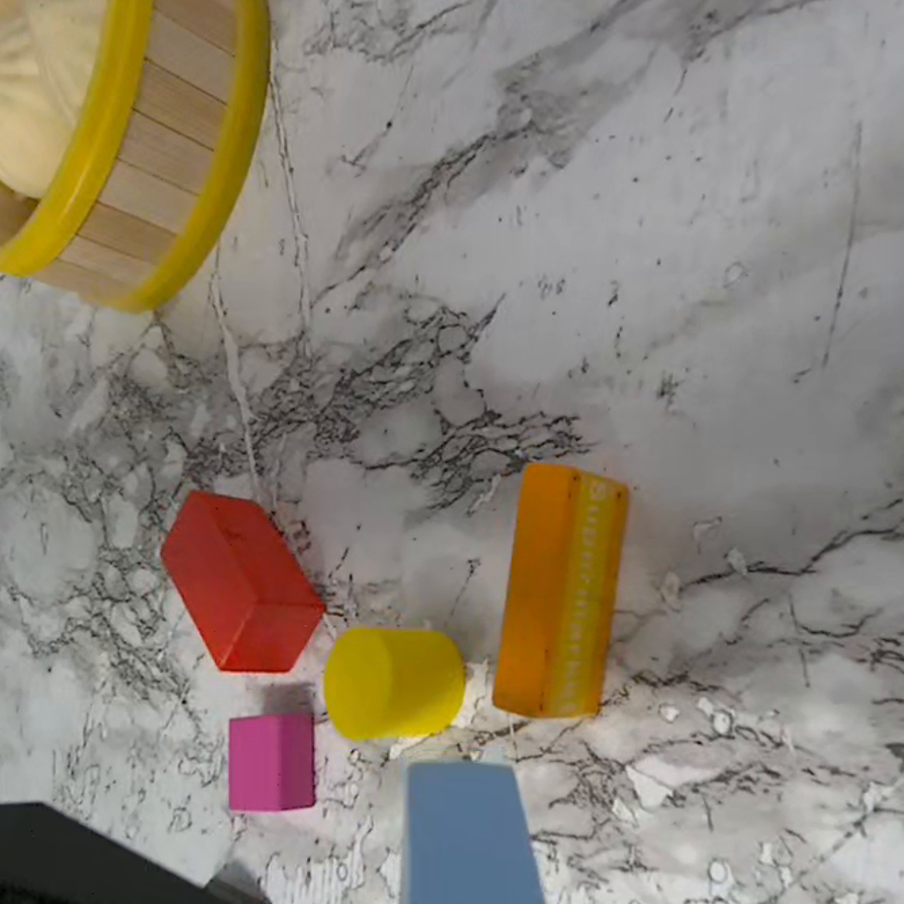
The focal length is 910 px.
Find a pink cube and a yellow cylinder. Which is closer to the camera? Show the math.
Pink cube: at (276, 739), depth ≈ 30.3 cm
Yellow cylinder: at (393, 671), depth ≈ 24.8 cm
Depths: 24.8 < 30.3
Answer: yellow cylinder
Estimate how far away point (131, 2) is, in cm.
33.4
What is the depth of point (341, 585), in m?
0.312
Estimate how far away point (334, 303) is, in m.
0.332
